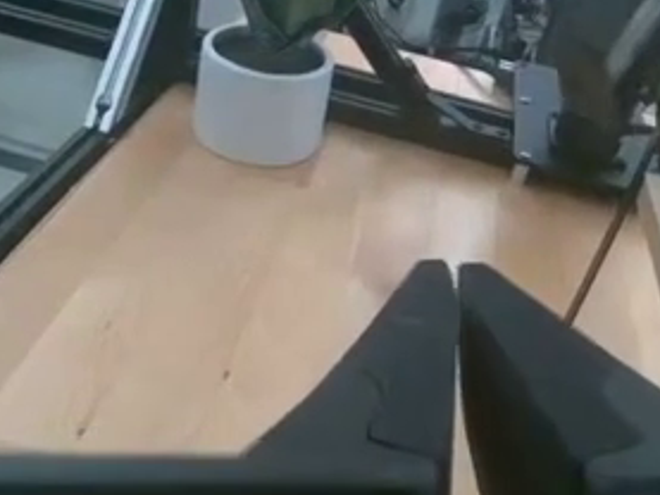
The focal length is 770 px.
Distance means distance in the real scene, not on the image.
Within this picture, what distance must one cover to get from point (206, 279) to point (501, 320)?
39.7 centimetres

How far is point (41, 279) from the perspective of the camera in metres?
0.45

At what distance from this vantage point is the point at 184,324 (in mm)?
440

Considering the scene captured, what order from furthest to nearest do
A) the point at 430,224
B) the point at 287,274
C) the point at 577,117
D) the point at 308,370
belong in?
the point at 577,117, the point at 430,224, the point at 287,274, the point at 308,370

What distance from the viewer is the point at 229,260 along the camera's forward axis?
0.49 meters

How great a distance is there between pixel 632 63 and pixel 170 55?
0.47 metres

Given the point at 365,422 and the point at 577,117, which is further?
the point at 577,117

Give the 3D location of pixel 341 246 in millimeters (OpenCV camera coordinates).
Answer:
(8, -2, 520)

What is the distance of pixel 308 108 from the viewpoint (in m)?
0.57

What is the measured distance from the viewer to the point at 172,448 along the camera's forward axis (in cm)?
37.4

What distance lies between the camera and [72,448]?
1.197 ft

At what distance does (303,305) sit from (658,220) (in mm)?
217

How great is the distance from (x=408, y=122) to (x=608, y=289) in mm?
214

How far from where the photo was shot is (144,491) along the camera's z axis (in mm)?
36

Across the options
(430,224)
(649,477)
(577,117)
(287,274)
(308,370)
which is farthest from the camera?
(577,117)

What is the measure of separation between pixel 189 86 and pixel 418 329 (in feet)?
1.98

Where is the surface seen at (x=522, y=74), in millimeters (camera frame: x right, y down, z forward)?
(191, -171, 745)

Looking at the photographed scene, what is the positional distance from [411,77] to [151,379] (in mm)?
338

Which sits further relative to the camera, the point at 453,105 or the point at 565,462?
the point at 453,105

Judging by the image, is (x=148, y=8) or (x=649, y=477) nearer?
(x=649, y=477)

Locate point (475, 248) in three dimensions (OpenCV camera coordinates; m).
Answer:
(0.103, 0.000, 0.543)

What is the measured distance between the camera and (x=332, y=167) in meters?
0.60

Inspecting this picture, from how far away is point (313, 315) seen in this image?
46.3 centimetres
